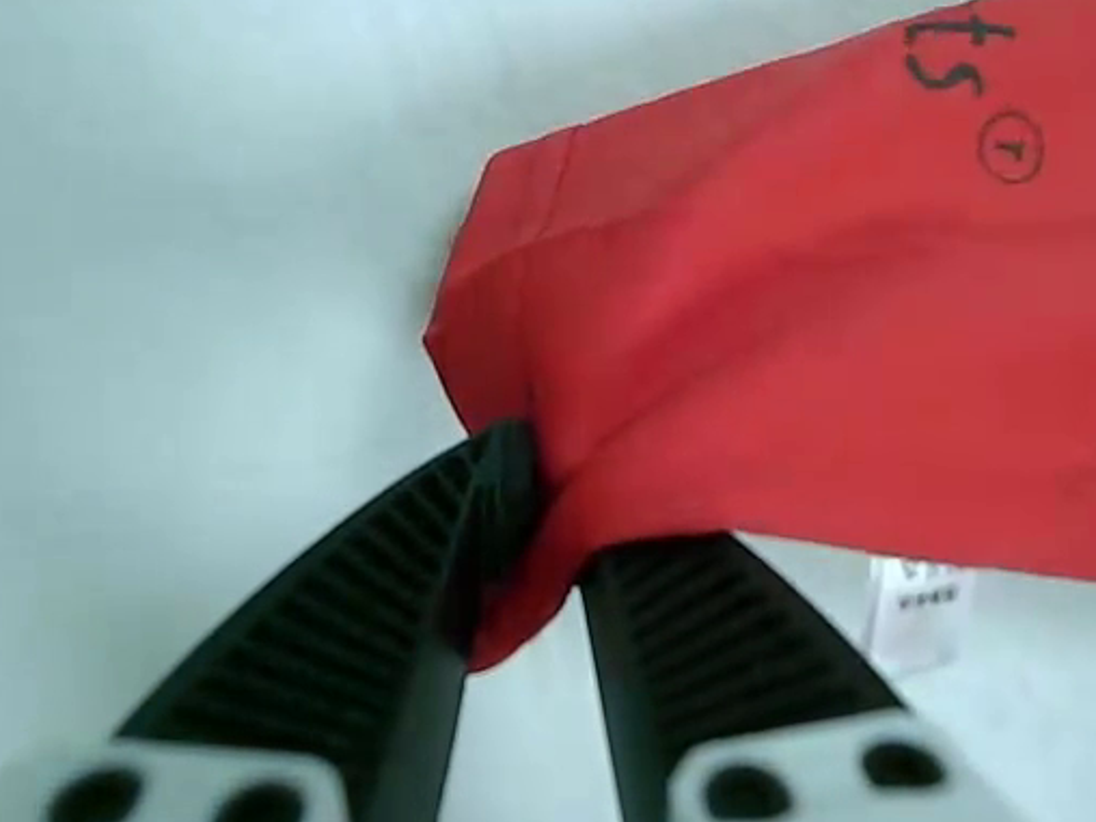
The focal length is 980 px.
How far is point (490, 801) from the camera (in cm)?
23.0
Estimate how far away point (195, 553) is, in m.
0.23
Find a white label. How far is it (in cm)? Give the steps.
Location: (913, 611)
Endpoints: (869, 615), (964, 628)
Size in the image = sqrt((964 - 869)**2 + (628 - 615)**2) = 96 px
Real size ~ 2.1 cm
Distance = focal length * real size / size in the image = 980 * 2.1 / 96 = 21.4 cm
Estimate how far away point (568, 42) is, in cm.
20.1
